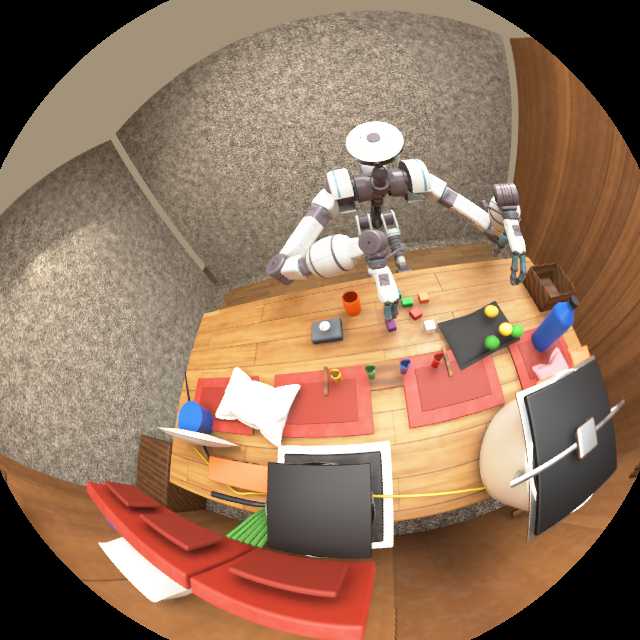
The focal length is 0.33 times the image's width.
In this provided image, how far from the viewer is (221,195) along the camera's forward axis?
166.4 cm

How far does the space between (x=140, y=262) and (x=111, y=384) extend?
3.796 feet

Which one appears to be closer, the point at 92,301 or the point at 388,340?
the point at 388,340

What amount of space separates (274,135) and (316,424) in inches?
78.15

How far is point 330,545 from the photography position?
319 mm

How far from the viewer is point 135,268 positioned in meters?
1.44

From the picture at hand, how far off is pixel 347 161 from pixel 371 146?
1.06 metres

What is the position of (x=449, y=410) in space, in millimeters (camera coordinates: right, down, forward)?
(436, 305, 582)

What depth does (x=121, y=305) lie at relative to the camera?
1.27m

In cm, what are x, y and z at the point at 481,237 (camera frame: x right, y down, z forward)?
(195.3, -99.8, 192.5)

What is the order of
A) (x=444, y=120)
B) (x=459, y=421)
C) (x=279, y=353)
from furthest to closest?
(x=444, y=120) → (x=279, y=353) → (x=459, y=421)

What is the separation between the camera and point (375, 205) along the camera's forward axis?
3.505ft

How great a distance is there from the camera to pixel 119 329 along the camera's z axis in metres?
1.23

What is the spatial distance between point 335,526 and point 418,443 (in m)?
0.37

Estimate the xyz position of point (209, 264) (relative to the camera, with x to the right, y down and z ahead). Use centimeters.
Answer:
(-138.8, -69.7, 237.2)

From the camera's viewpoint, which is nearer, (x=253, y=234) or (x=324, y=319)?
(x=324, y=319)

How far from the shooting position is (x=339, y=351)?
0.85 meters

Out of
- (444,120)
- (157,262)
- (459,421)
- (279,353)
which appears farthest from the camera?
(157,262)

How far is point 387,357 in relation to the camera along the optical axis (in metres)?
0.78

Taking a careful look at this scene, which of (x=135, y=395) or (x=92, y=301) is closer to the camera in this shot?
(x=92, y=301)

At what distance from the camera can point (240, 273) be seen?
8.299 ft

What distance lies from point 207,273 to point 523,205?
436.1 cm

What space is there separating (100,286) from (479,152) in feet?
11.64
